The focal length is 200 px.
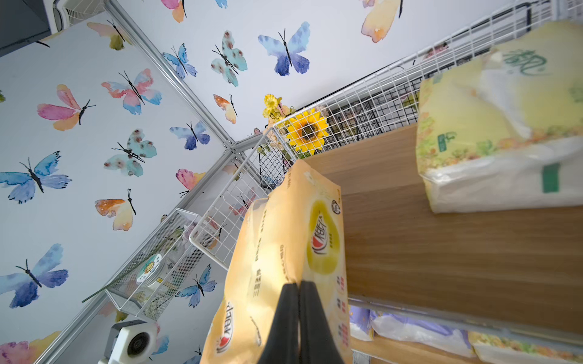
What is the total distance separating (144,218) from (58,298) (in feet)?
0.809

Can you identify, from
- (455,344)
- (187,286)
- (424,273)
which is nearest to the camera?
(424,273)

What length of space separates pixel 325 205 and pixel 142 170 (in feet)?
2.380

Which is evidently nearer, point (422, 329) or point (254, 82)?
point (422, 329)

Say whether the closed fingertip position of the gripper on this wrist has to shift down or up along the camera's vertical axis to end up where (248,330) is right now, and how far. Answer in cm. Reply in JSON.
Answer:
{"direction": "down", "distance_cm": 2.0}

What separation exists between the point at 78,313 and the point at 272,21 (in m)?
0.838

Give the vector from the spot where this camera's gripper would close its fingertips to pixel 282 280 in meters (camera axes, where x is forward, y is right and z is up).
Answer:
(0.004, -0.006, 0.005)

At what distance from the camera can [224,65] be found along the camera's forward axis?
0.583 meters

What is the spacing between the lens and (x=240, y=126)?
742 millimetres

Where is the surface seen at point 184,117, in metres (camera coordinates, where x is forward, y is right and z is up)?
(0.742, -0.396, 0.217)

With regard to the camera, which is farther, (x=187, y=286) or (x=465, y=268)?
(x=187, y=286)

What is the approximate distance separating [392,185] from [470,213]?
0.062 m

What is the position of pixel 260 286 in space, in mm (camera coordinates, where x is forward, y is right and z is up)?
(107, -17, -52)

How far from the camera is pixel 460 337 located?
0.599ft

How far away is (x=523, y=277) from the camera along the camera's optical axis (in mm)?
100

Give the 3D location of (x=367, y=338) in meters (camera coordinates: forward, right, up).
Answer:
(0.256, 0.093, -0.185)

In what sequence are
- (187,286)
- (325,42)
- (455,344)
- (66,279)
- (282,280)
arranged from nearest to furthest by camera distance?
(282,280) < (455,344) < (325,42) < (66,279) < (187,286)

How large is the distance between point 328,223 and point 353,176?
105mm

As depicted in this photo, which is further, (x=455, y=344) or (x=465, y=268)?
(x=455, y=344)

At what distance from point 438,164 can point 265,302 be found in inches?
4.90

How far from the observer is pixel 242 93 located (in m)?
0.630

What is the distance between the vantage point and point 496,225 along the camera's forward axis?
0.399ft

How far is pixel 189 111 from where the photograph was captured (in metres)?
0.752

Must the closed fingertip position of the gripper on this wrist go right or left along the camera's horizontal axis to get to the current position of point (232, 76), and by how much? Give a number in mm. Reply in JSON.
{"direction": "left", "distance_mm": 178}

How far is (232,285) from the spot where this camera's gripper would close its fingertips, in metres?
0.058

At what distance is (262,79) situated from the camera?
55.8cm

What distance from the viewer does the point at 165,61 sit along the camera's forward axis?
0.677 metres
